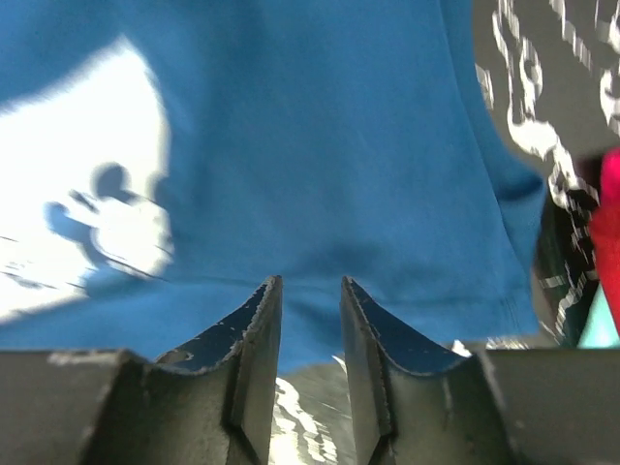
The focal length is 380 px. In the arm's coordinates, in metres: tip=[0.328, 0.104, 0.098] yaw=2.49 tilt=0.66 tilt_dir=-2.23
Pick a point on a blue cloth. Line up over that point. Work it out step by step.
Blue cloth: pixel (336, 149)
Spot straight below the gripper: (310, 241)
Offset right in the image ≈ 0.014 m
Offset up in the image ≈ 0.054 m
Image right, in the arm's axes = (cos(yaw), sin(yaw)) = (cos(2.49), sin(2.49)) = (-0.795, 0.606)
Image up, in the arm's axes = (-sin(yaw), cos(yaw)) = (-0.606, -0.795)
Move = offset right · image right + offset up · image up = 0.014 · (-0.795, 0.606) + 0.054 · (-0.606, -0.795) = (-0.044, -0.034) m
Target = tip + move = (0.328, 0.104) + (-0.044, -0.034) = (0.284, 0.070) m
Length of the move = √((-0.044)² + (-0.034)²) = 0.056 m
Lined up already (within 0.02 m)? 0.056 ≥ 0.02, so no
